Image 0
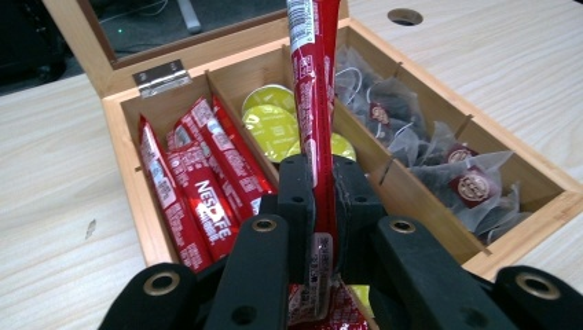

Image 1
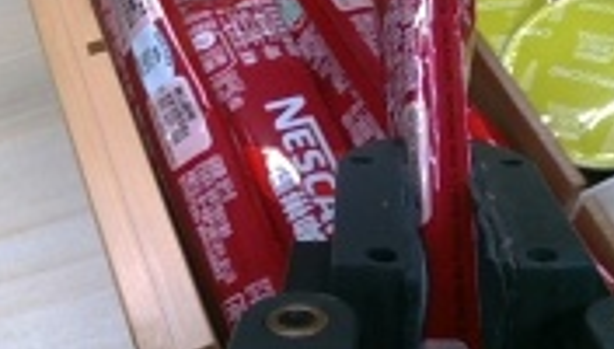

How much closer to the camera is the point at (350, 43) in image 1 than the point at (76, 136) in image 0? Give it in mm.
136 mm
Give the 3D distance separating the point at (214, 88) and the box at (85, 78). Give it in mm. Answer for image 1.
Approx. 25 mm
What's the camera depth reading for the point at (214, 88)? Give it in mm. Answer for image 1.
Approx. 157 mm
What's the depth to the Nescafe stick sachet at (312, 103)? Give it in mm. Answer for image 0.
Approx. 100 mm
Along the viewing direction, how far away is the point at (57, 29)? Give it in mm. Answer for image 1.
Approx. 159 mm
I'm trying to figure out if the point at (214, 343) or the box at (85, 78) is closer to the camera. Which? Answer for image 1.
The point at (214, 343)
